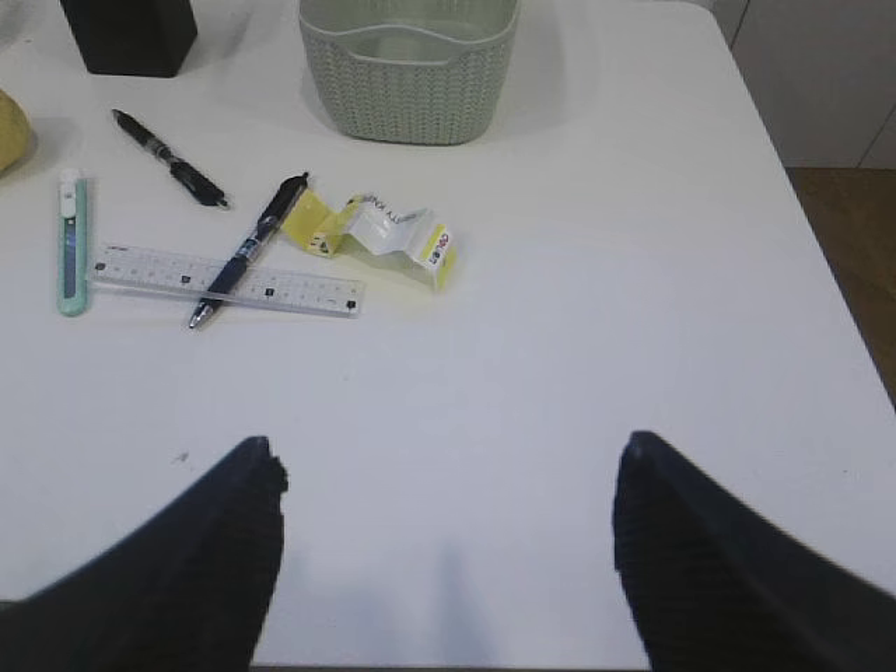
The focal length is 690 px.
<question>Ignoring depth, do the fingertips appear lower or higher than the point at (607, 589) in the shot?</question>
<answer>higher</answer>
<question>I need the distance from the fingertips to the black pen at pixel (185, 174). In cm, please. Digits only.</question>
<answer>42.7</answer>
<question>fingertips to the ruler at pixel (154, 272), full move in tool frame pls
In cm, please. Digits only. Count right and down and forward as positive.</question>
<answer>-16.9, 7.9, 29.5</answer>
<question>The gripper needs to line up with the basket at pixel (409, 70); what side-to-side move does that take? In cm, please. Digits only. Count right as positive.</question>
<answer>-1.6</answer>
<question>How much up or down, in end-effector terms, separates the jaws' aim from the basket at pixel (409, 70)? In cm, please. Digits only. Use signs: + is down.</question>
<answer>-2.8</answer>
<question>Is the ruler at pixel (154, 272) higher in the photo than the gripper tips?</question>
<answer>yes</answer>
